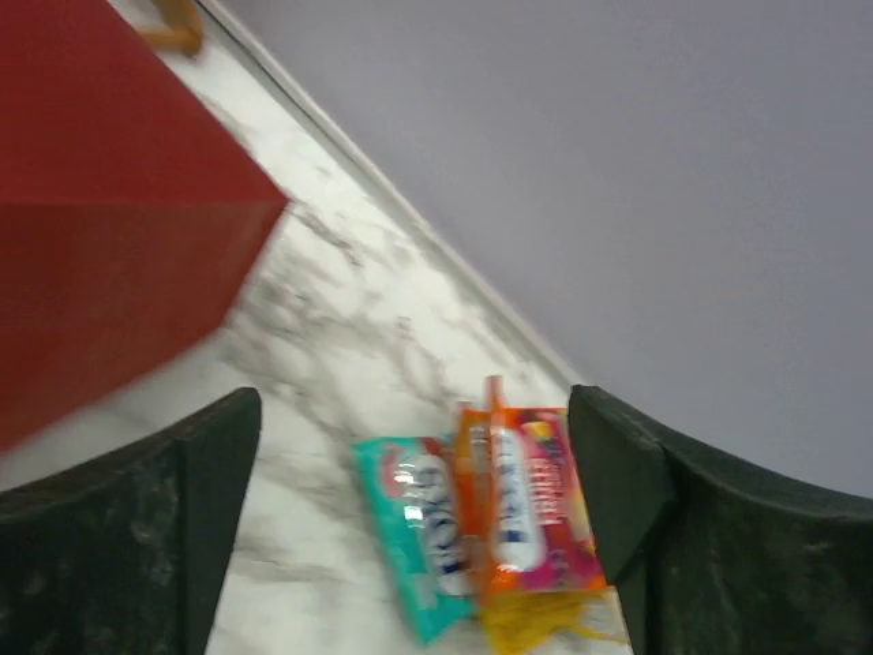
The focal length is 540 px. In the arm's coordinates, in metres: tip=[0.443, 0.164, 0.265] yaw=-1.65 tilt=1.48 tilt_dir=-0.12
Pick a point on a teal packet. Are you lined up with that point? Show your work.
Teal packet: at (416, 524)
Where the gripper would land if it went straight down: (236, 556)
Offset right in the image ≈ 0.110 m
Offset up in the image ≈ 0.025 m
Image right, in the arm's axes = (cos(yaw), sin(yaw)) = (cos(-1.65), sin(-1.65)) = (-0.079, -0.997)
Image up, in the arm's axes = (-sin(yaw), cos(yaw)) = (0.997, -0.079)
Move = offset right × image right + offset up × image up = 0.110 × (-0.079, -0.997) + 0.025 × (0.997, -0.079) = (0.016, -0.112) m
Target = tip + move = (0.443, 0.164) + (0.016, -0.112) = (0.459, 0.052) m
Distance to move = √(0.016² + (-0.112)²) = 0.113 m
Lined up (within 0.02 m)? 0.113 ≥ 0.02, so no
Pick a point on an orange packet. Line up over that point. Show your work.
Orange packet: at (525, 512)
Where the gripper would land if it went straight down: (236, 556)
Offset right in the image ≈ 0.155 m
Offset up in the image ≈ 0.023 m
Image right, in the arm's axes = (cos(yaw), sin(yaw)) = (cos(-1.65), sin(-1.65)) = (-0.079, -0.997)
Image up, in the arm's axes = (-sin(yaw), cos(yaw)) = (0.997, -0.079)
Move = offset right × image right + offset up × image up = 0.155 × (-0.079, -0.997) + 0.023 × (0.997, -0.079) = (0.011, -0.156) m
Target = tip + move = (0.443, 0.164) + (0.011, -0.156) = (0.454, 0.008) m
Distance to move = √(0.011² + (-0.156)²) = 0.156 m
Already lined up (within 0.02 m)? 0.156 ≥ 0.02, so no
